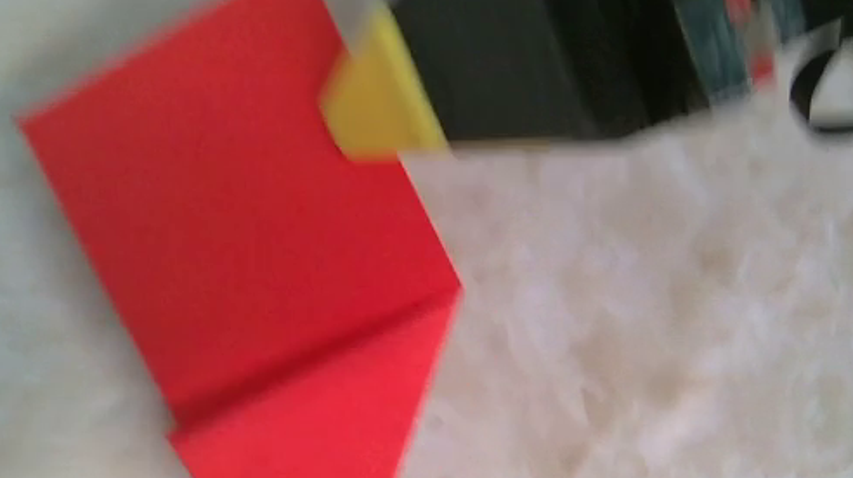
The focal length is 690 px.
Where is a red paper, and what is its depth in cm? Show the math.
Location: (274, 271)
Opposite edges: (159, 383), (441, 247)
Apparent size = √((441 - 159)² + (383 - 247)²) = 313 px
Physical size ≈ 8.7 cm
Distance = focal length × physical size / apparent size = 690 × 8.7 / 313 = 19.2 cm
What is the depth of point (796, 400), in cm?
32.2
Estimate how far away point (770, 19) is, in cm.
11.6
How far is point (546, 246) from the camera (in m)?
0.288
